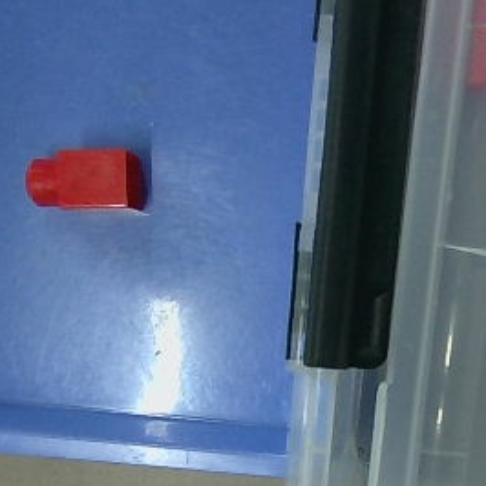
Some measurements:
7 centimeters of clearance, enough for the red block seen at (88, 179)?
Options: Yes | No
Yes
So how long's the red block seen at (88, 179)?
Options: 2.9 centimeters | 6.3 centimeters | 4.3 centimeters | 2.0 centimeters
6.3 centimeters
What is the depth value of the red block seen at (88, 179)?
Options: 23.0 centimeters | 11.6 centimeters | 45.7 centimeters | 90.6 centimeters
45.7 centimeters
